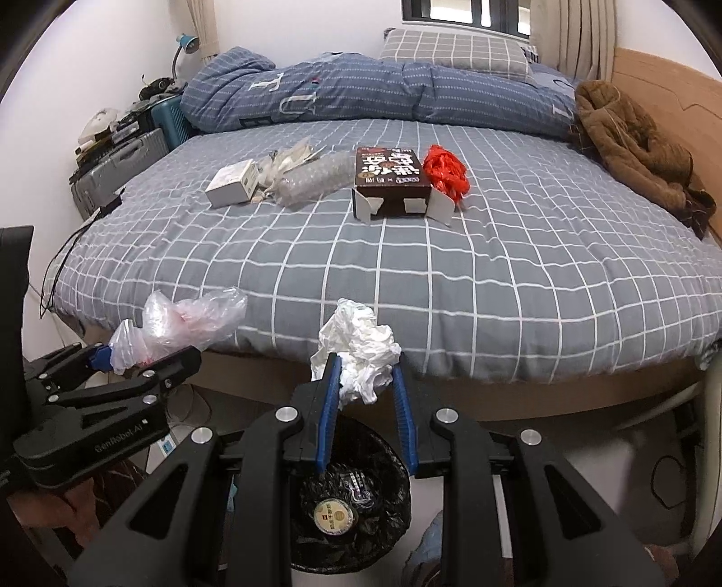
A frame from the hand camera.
What depth does the camera see the point at [293, 280] at, in cm?

26.5 cm

The point at [322, 286] is how far from the camera, in cm?

25.7 cm

For the log: distance between the point at [271, 246] and the point at [484, 97], in cm?

86.2 cm

I wonder if the point at [271, 246] is further away from the camera than the point at [484, 97]. (Y/N)

N

Is the point at [318, 285] less than 40 cm out from the lens? (Y/N)

Y

What is the true 3D distance from the point at [293, 280] to the point at [322, 286], in cm?

3.2 cm

Please tell me the depth of the point at [377, 305] as seen from the camera. [cm]

24.6 cm

How far back from the lens is the point at [556, 141], in cm?

76.0 cm

